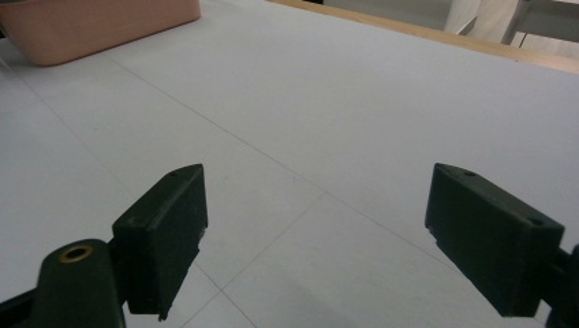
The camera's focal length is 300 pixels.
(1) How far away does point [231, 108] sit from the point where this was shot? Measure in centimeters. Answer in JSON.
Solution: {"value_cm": 28.8}
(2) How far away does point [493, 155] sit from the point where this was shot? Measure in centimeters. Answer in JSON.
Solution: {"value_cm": 23.0}
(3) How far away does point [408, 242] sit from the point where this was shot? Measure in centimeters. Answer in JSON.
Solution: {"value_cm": 17.7}
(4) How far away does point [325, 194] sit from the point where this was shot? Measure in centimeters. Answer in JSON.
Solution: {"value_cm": 20.7}
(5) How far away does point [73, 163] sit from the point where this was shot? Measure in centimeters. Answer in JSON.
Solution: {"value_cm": 23.9}
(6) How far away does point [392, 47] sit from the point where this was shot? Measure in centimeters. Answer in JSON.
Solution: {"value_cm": 37.7}
